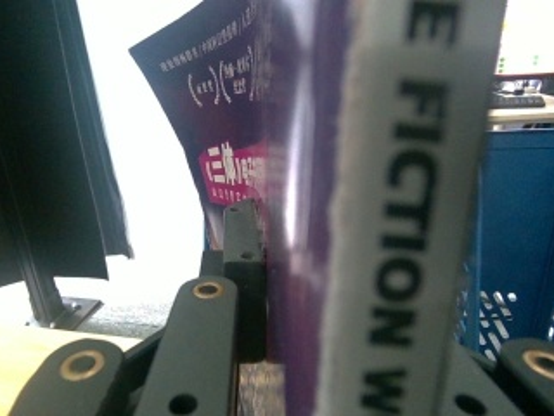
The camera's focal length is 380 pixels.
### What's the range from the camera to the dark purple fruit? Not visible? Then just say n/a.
n/a

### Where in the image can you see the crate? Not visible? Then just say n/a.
x=541, y=226

